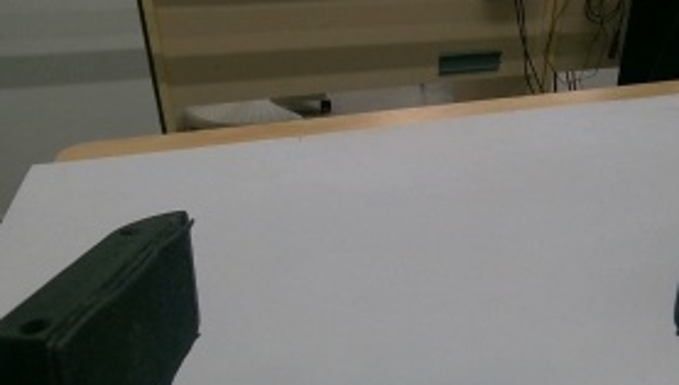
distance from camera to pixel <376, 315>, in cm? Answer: Around 24.9 cm.
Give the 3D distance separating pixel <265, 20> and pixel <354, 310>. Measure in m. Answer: Around 1.287 m.
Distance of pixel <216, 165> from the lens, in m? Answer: Around 0.405 m.
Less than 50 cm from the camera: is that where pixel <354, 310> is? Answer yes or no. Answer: Yes.
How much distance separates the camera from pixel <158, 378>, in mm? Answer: Around 83 mm.
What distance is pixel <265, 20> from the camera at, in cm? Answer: Around 142.0 cm.
